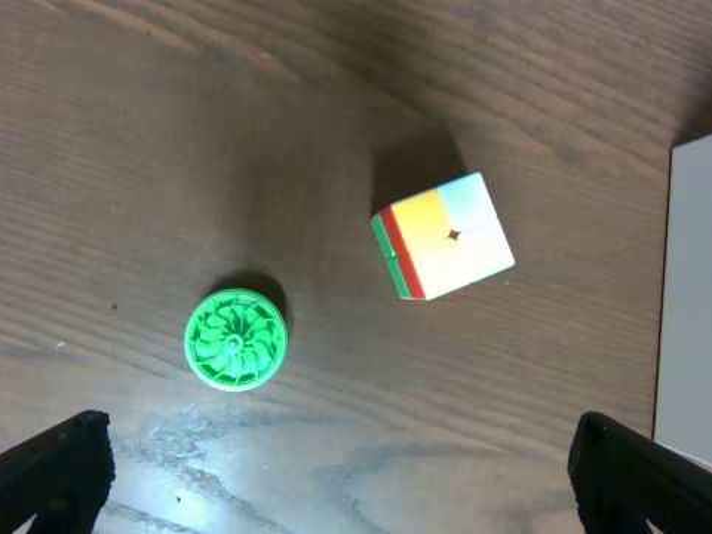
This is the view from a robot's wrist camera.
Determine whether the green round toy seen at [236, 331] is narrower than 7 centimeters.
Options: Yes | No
Yes
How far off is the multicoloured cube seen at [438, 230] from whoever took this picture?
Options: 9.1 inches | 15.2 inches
9.1 inches
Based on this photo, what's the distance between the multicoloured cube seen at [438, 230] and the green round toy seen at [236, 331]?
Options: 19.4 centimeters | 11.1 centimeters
11.1 centimeters
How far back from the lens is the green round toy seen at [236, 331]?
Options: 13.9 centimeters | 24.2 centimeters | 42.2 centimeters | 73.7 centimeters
24.2 centimeters
